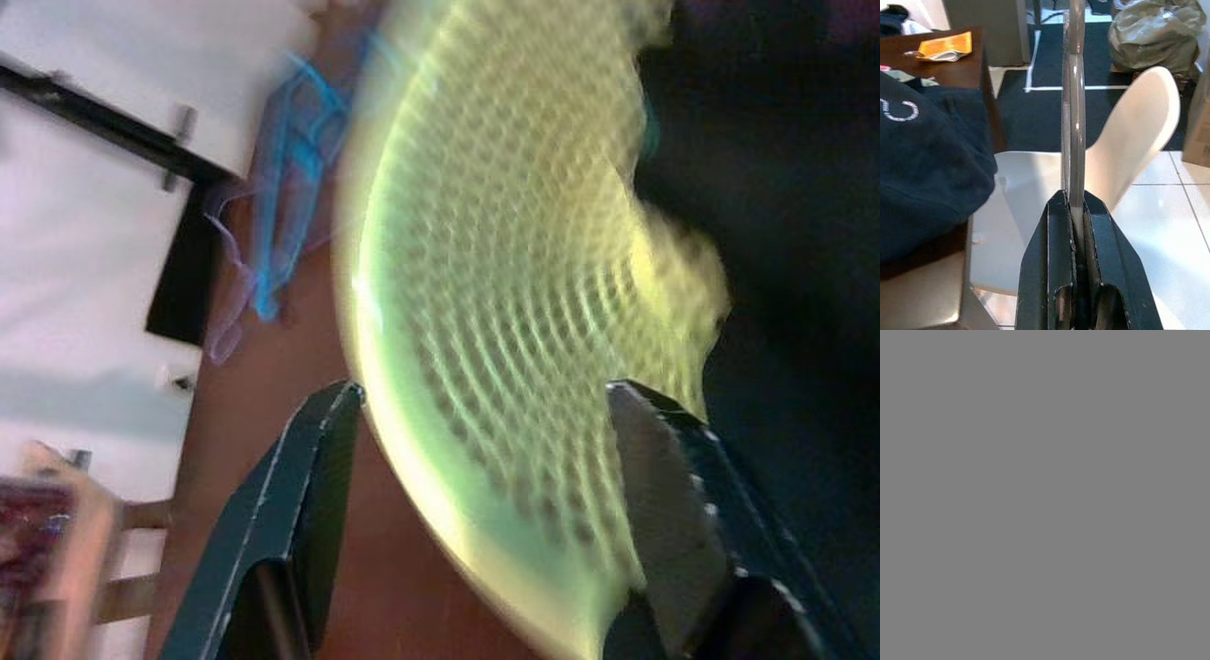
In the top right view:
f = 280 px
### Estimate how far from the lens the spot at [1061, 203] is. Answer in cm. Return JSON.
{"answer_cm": 8.9}

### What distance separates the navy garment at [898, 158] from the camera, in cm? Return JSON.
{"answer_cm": 27.4}

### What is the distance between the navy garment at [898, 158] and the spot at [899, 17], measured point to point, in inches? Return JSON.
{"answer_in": 38.3}

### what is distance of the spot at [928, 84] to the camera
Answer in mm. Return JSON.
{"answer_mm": 504}

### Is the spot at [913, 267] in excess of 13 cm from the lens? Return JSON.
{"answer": true}

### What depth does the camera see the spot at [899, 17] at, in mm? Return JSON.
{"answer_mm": 997}

